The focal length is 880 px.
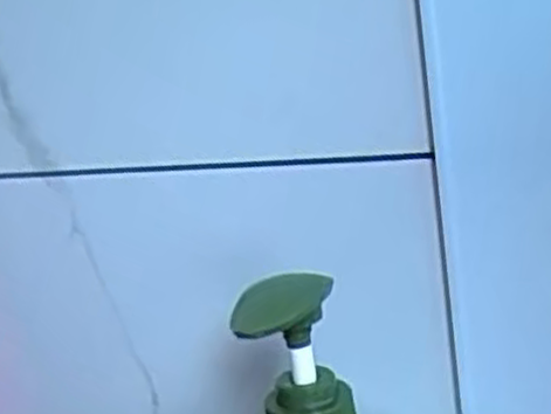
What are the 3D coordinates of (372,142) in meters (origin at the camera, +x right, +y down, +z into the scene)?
(0.042, -0.028, 0.381)

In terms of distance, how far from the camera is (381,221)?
1.331 ft

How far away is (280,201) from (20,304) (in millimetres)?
227

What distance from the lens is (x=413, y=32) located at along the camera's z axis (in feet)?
1.111

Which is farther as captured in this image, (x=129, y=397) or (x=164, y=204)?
(x=129, y=397)

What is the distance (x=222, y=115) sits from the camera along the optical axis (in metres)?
0.429

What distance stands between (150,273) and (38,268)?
110 mm

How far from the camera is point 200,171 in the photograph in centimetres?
42.9

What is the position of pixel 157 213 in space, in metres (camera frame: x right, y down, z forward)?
(-0.060, 0.004, 0.456)

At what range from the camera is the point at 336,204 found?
16.10 inches

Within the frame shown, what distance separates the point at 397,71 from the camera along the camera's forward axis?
34.3 centimetres

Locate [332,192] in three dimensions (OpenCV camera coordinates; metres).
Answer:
(0.027, -0.006, 0.407)

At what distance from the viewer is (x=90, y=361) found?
51.8 cm

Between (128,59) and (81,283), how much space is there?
13.5 centimetres

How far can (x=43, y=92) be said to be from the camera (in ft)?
1.645

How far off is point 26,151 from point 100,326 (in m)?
0.105

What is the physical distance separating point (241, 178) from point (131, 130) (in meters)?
0.087

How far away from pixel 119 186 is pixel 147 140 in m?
0.032

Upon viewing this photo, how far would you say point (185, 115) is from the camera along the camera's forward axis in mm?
446
